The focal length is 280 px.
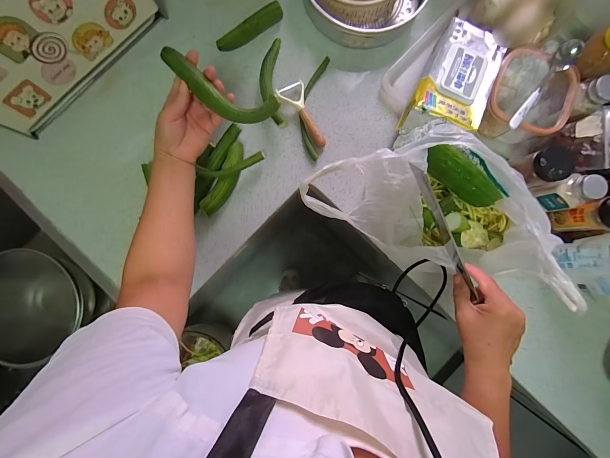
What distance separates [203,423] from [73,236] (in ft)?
1.800

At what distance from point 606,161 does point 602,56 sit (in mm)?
180

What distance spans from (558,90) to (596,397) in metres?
0.597

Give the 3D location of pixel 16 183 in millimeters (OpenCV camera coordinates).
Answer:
(-579, -91, 568)

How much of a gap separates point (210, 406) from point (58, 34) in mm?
601

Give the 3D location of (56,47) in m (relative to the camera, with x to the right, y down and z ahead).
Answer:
(-0.408, -0.298, 0.465)

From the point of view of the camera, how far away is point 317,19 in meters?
0.582

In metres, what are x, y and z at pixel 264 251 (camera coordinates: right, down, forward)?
(-0.201, 0.113, 1.402)

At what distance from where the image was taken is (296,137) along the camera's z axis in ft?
1.881

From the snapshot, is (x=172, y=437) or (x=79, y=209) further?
(x=79, y=209)

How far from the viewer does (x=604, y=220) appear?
45.2 centimetres

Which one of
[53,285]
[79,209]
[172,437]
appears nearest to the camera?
[172,437]

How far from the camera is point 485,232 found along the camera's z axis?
0.502 m

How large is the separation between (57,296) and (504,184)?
1.046 meters

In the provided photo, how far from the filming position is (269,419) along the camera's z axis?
0.204 meters

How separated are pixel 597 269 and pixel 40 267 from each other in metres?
1.184

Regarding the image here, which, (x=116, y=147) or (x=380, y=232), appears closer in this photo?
(x=380, y=232)

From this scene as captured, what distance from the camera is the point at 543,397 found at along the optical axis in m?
0.557

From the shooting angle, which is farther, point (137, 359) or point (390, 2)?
point (390, 2)

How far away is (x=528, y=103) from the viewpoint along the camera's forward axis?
0.482m

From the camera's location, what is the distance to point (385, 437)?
0.211 m

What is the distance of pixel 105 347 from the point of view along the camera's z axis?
0.711ft

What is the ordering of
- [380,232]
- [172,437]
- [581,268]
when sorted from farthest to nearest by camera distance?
[581,268] → [380,232] → [172,437]
